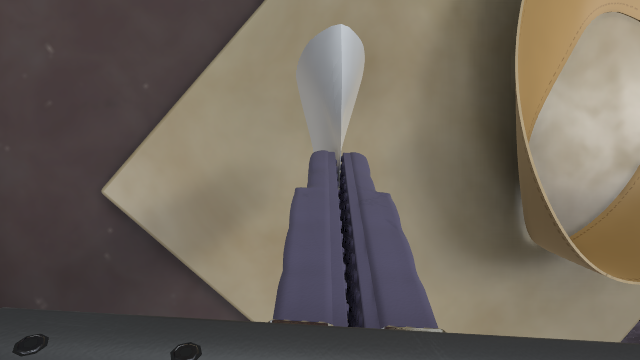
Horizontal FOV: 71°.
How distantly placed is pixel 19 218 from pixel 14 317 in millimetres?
255

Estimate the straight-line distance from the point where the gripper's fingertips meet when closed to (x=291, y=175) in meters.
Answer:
0.072

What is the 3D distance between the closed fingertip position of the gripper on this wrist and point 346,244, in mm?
68

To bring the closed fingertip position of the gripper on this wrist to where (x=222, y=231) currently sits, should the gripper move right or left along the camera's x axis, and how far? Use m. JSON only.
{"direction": "left", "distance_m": 0.068}

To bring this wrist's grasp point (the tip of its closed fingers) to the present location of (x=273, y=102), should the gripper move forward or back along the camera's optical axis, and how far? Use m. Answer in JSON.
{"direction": "forward", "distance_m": 0.067}

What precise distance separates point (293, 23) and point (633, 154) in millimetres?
227

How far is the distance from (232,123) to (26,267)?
0.164m

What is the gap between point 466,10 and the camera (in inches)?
10.82

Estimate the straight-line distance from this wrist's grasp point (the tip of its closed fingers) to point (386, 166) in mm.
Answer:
76

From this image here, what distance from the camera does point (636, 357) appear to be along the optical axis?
7.5cm

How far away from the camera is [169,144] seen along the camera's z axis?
0.901 ft

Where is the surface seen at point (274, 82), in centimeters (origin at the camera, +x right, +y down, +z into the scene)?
(-2.8, -6.0, 27.4)

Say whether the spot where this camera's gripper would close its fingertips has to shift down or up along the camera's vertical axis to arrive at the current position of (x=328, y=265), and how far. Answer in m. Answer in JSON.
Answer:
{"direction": "down", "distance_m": 0.024}

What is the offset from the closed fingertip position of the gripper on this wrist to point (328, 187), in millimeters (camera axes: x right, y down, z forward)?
(-5, 5, -46)

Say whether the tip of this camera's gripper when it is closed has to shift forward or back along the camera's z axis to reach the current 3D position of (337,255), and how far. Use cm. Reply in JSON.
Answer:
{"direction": "back", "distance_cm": 8.8}

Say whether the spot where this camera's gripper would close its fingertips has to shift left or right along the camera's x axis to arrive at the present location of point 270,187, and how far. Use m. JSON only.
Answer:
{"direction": "left", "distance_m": 0.039}

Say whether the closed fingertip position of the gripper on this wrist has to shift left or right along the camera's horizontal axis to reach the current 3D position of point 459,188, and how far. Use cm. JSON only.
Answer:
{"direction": "right", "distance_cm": 7.9}

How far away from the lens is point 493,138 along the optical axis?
0.277m

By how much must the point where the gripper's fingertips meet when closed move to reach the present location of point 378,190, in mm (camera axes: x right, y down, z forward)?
(28, 8, 68)

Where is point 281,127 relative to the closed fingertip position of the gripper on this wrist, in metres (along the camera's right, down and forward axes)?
(-0.032, -0.030, 0.067)
